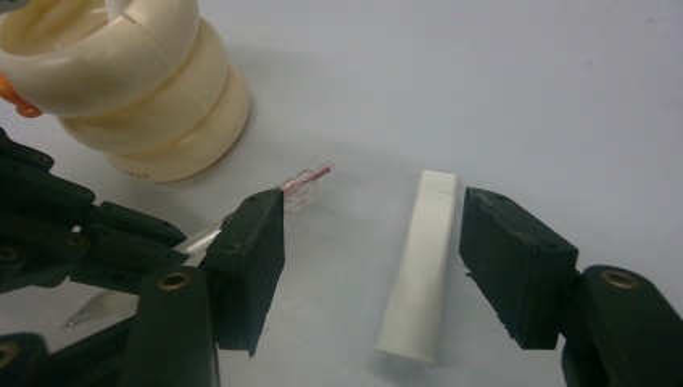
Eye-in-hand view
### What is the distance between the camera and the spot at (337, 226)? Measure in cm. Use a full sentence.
The estimated depth of the spot at (337, 226) from the camera is 19.2 centimetres.

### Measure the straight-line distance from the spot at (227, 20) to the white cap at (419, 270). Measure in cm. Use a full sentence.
The Euclidean distance from the spot at (227, 20) to the white cap at (419, 270) measures 27.9 centimetres.

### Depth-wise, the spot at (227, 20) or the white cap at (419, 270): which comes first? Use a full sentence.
For the spot at (227, 20) versus the white cap at (419, 270), closer to the camera is the white cap at (419, 270).

